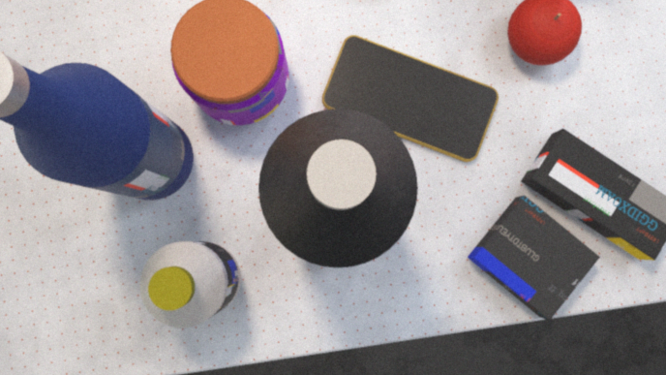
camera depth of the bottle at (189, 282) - 46.3 cm
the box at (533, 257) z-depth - 57.2 cm
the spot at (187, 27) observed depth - 51.6 cm
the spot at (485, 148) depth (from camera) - 60.9 cm
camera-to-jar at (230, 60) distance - 51.5 cm
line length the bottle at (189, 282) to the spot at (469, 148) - 27.8 cm
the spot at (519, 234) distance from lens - 57.4 cm
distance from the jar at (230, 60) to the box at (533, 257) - 29.9 cm
